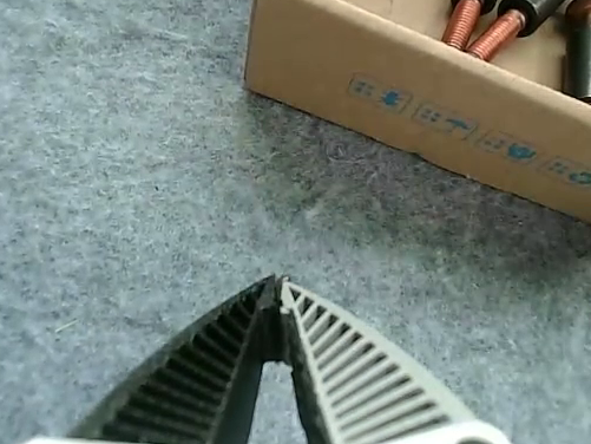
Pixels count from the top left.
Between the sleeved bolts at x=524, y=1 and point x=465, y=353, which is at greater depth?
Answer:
the sleeved bolts at x=524, y=1
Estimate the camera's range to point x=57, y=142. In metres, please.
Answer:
~0.169 m
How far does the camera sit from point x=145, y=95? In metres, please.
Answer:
~0.179 m
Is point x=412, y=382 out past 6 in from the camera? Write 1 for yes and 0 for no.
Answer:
0
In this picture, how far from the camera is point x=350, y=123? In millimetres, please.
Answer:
~182 mm
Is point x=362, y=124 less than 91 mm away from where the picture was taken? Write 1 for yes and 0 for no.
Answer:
0
